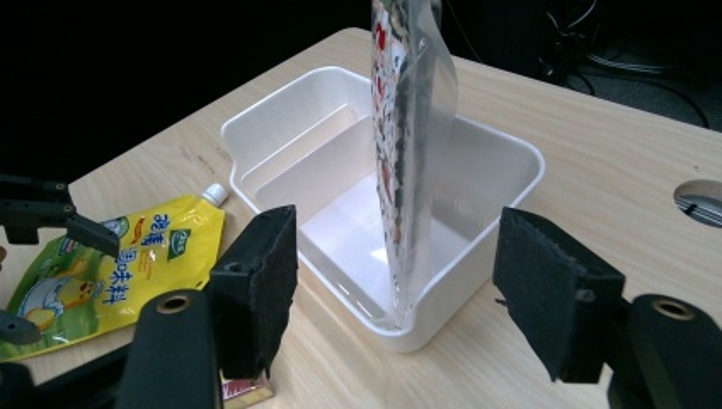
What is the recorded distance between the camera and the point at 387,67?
0.18 m

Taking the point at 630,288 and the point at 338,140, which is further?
the point at 338,140

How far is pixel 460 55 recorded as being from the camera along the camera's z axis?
145.1 cm

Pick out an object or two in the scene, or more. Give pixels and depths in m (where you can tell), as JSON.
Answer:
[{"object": "white bin", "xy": [281, 128], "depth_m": 0.350}, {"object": "yellow spouted pouch", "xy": [109, 261]}, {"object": "clear seaweed snack bag", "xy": [409, 154]}]

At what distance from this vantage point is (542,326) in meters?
0.08

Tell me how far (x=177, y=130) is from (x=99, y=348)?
1.029ft

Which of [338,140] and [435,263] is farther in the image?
[338,140]

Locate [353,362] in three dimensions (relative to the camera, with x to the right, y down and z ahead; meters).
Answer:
(-0.004, 0.107, 0.252)

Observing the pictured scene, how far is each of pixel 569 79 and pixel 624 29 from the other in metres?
0.28

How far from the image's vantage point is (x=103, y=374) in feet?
0.20

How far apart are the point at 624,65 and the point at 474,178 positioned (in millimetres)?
1590

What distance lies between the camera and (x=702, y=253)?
25.2 cm

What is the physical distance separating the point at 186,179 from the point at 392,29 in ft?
1.17

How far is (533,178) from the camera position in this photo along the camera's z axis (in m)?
0.22

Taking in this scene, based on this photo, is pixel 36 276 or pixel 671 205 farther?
pixel 36 276

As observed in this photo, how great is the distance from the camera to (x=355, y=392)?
239mm

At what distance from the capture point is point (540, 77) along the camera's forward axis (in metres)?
1.33

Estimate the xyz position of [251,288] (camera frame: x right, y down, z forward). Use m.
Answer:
(-0.020, 0.015, 0.068)
